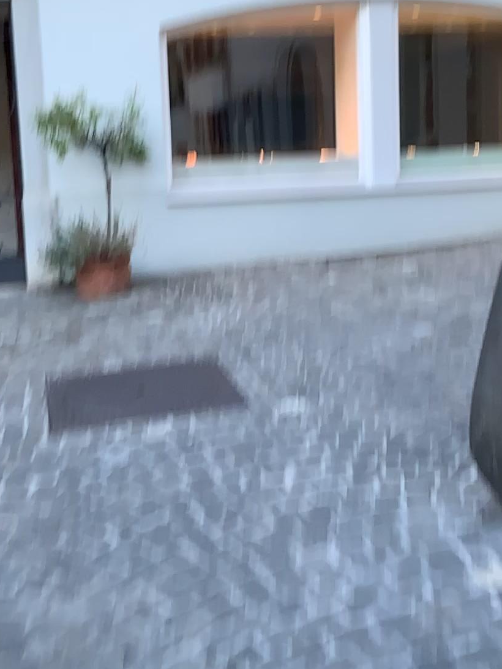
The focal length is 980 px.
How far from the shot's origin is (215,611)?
2.52m

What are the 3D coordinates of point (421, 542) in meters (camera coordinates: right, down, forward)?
(0.46, 0.56, 2.72)

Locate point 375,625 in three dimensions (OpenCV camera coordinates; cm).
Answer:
(29, 68, 238)

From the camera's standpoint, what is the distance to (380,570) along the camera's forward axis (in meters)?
2.63

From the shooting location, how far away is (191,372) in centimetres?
426

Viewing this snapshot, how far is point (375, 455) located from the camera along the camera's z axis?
11.1 ft

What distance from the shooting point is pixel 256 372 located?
437 centimetres

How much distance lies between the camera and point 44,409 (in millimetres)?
3943

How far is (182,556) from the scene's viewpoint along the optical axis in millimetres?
2805

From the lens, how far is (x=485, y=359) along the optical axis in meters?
2.70

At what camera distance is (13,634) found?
2.48 m
